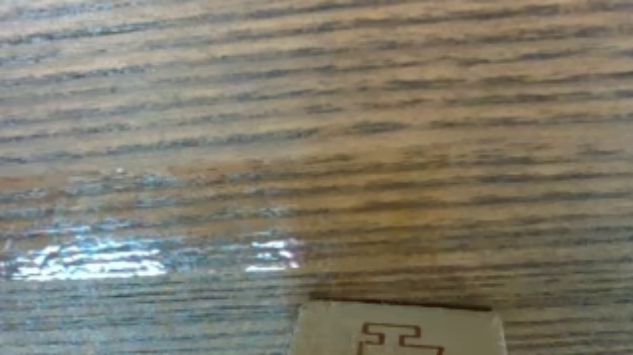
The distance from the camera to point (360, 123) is 8.6 cm.
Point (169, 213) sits 9.7 cm from the camera.
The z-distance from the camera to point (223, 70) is 8.6 cm.
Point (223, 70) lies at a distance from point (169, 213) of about 2.4 cm.
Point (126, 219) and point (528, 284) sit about 6.1 cm from each other.
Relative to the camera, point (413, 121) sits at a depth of 8.5 cm.
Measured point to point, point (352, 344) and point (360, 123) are 3.1 cm apart.
